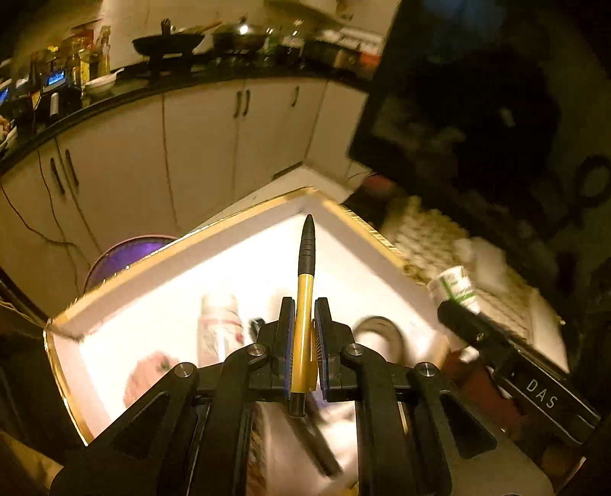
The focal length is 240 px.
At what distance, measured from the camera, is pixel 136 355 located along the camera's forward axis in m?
0.142

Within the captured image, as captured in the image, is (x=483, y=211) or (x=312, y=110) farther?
(x=312, y=110)

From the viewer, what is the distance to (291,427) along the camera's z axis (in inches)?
5.49

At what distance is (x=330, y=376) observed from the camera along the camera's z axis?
2.83 inches

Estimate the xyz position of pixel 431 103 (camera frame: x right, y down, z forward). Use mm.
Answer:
(156, -180, 215)

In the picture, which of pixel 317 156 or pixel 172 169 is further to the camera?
pixel 317 156

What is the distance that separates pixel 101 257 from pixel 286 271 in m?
0.428

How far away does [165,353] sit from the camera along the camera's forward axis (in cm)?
15.3

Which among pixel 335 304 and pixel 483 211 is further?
pixel 483 211

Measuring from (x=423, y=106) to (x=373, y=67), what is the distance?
5.135ft

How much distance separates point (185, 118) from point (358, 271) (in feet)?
2.685

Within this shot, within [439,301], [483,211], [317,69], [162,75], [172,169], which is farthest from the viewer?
[317,69]

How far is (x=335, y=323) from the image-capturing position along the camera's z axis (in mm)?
99

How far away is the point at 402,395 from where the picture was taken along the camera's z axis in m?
0.065

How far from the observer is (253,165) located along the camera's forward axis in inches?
49.10

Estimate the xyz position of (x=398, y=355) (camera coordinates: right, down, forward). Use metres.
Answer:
(0.090, 0.100, 0.197)

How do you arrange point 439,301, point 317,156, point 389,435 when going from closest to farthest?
point 389,435
point 439,301
point 317,156

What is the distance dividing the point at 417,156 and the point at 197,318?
12.64 inches

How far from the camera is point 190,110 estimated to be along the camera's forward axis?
2.221ft

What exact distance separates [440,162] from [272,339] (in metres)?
0.303

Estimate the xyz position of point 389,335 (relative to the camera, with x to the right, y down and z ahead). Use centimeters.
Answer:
(8.3, 8.2, 20.7)

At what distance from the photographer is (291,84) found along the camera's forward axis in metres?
1.036

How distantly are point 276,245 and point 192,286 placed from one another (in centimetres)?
10.0
